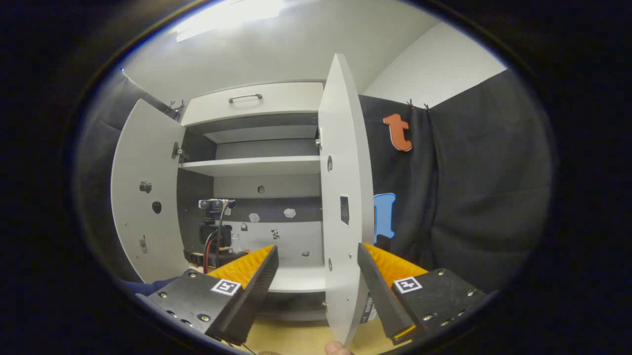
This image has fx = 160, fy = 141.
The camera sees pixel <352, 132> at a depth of 17.6 centimetres.
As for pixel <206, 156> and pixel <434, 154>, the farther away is pixel <434, 154>.
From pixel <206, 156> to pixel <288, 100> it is 45.1 centimetres.
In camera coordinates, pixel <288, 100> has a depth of 44.3 centimetres.
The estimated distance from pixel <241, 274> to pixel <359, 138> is 18.7 centimetres.
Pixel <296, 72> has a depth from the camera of 144.4 centimetres.
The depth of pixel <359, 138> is 17.0 centimetres.
